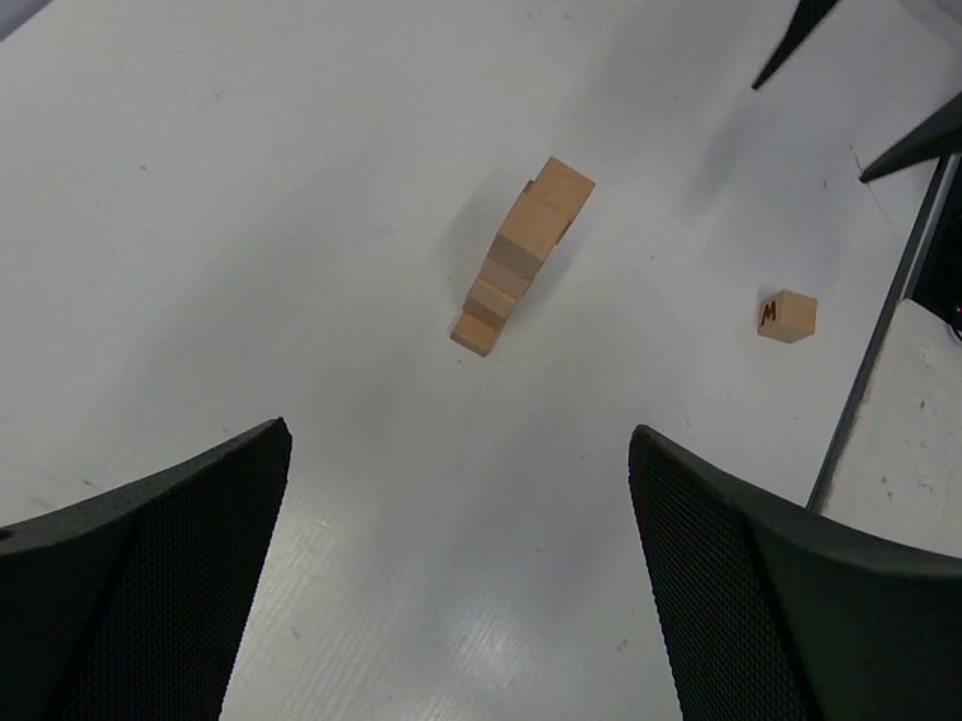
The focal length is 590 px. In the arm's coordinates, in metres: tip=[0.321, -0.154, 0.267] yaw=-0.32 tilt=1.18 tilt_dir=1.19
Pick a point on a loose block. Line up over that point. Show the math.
Loose block: pixel (789, 316)
Going straight down, the gripper lands at: (415, 501)
Offset right in the picture ≈ 0.280 m
Offset up in the picture ≈ 0.143 m
Picture right, in the arm's axes = (cos(yaw), sin(yaw)) = (cos(-0.32), sin(-0.32)) = (0.949, -0.315)
Picture up, in the arm's axes = (-sin(yaw), cos(yaw)) = (0.315, 0.949)
Move = offset right * picture right + offset up * picture up = 0.280 * (0.949, -0.315) + 0.143 * (0.315, 0.949) = (0.311, 0.048) m
New position = tip + move = (0.321, -0.154) + (0.311, 0.048) = (0.632, -0.106) m
Distance to move = sqrt(0.311^2 + 0.048^2) = 0.315 m
Lined up before the move (within 0.02 m)? 0.315 >= 0.02, so no
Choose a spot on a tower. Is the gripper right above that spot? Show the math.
Tower: pixel (520, 259)
Going straight down, the gripper lands at: (415, 501)
Offset right in the picture ≈ 0.046 m
Offset up in the picture ≈ 0.122 m
Picture right, in the arm's axes = (cos(yaw), sin(yaw)) = (cos(-0.32), sin(-0.32)) = (0.949, -0.315)
Picture up, in the arm's axes = (-sin(yaw), cos(yaw)) = (0.315, 0.949)
Move = offset right * picture right + offset up * picture up = 0.046 * (0.949, -0.315) + 0.122 * (0.315, 0.949) = (0.082, 0.101) m
New position = tip + move = (0.321, -0.154) + (0.082, 0.101) = (0.403, -0.053) m
Distance to move = sqrt(0.082^2 + 0.101^2) = 0.130 m
Lined up (within 0.02 m)? 0.130 >= 0.02, so no
